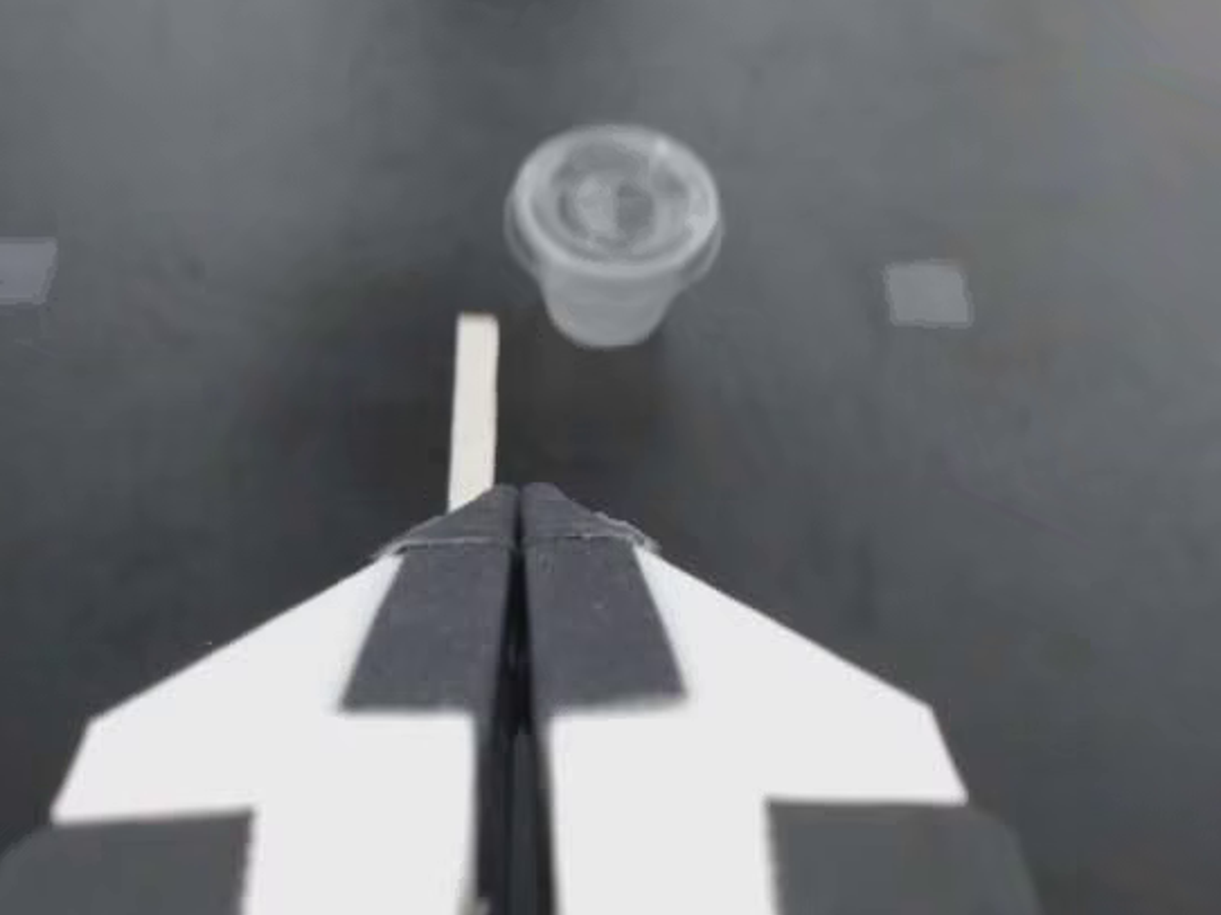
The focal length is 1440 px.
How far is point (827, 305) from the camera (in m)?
0.335
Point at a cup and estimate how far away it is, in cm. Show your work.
Position in the image: (613, 206)
Endpoints: (536, 150), (679, 294)
Span in the image = sqrt((679 - 536)^2 + (294 - 150)^2) = 203 px
Actual span: about 4.3 cm
Distance from the camera = focal length * actual span / span in the image = 1440 * 4.3 / 203 = 30.5 cm
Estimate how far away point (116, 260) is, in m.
0.335
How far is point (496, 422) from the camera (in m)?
0.314
